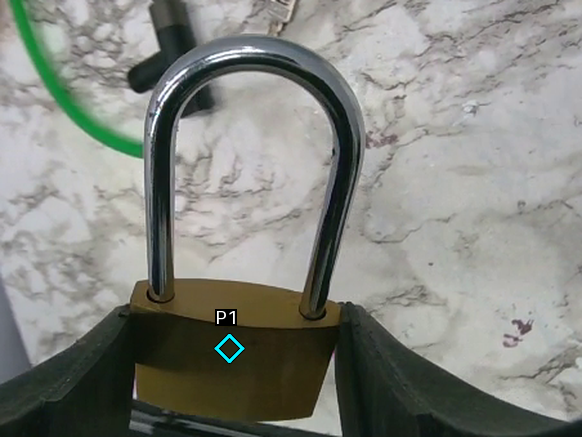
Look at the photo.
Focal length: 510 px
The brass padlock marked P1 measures 47 mm across.
